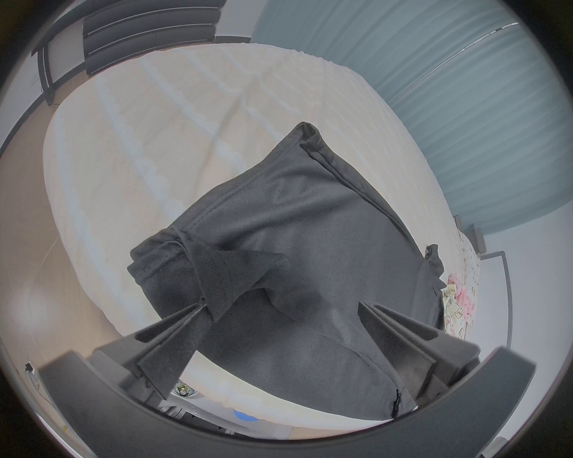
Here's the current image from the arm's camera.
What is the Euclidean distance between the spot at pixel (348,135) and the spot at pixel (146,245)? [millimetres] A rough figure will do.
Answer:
About 354 mm.
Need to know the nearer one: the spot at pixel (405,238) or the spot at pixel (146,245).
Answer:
The spot at pixel (146,245).
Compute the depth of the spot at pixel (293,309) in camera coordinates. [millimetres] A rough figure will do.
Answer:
Around 130 mm.
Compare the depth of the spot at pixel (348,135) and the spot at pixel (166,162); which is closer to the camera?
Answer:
The spot at pixel (166,162).
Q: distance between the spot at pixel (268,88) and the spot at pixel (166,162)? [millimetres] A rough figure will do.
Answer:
That's roughly 227 mm.
